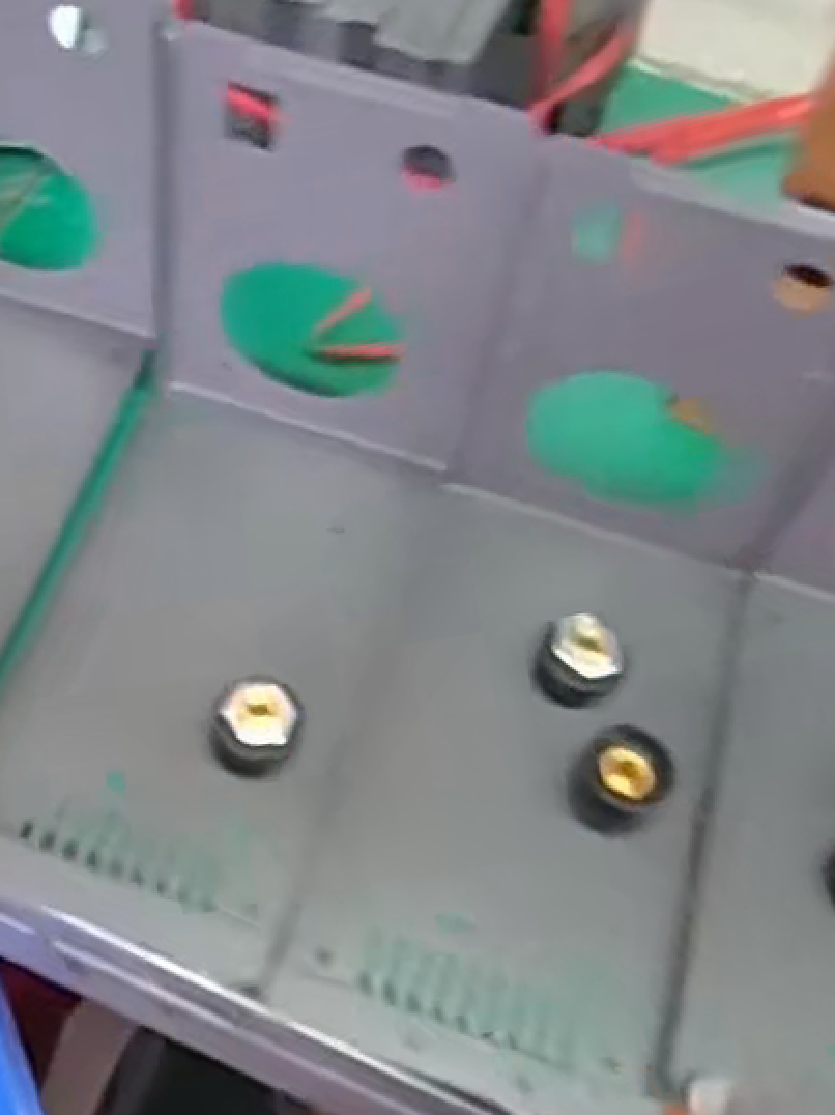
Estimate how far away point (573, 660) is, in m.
0.619
